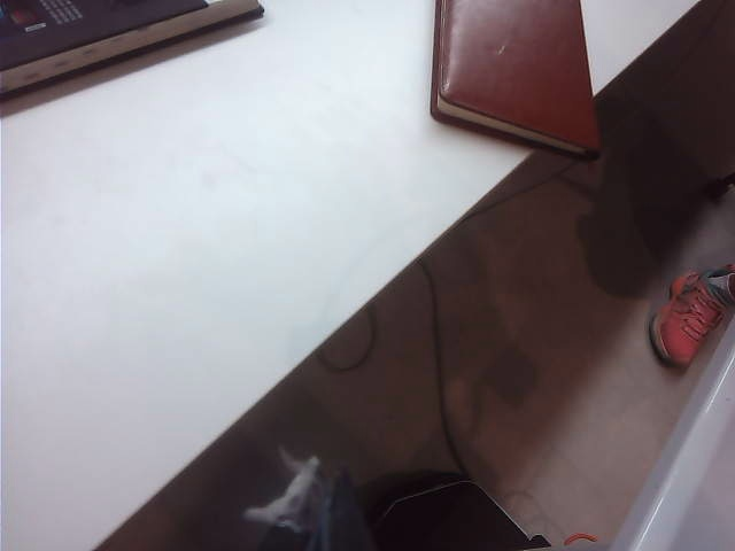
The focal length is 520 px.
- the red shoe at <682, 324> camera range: 129 centimeters
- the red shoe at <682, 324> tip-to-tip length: 20 centimeters
